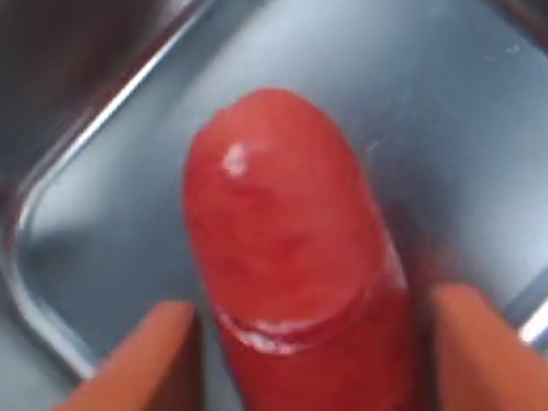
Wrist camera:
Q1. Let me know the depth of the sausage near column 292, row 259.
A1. ~9.9 centimeters

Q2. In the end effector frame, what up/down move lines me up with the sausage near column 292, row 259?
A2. up: 2.5 centimeters

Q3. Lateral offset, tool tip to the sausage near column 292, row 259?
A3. left: 0.4 centimeters

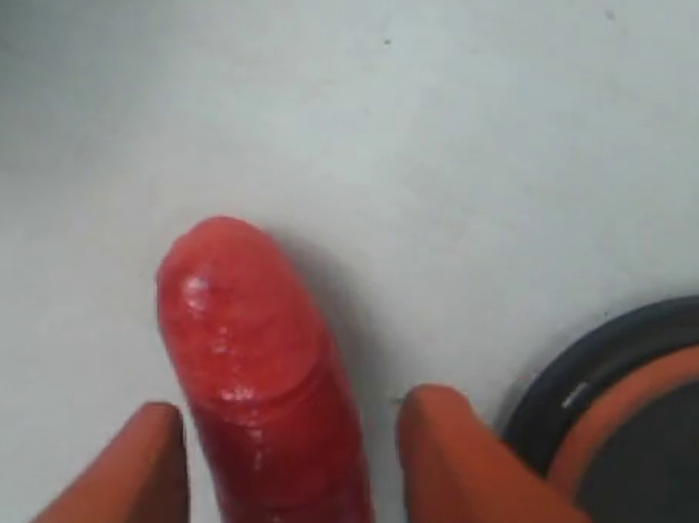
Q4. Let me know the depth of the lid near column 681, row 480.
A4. ~16.6 centimeters

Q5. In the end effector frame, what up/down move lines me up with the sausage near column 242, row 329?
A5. up: 2.0 centimeters

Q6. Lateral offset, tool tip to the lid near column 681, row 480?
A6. right: 8.3 centimeters

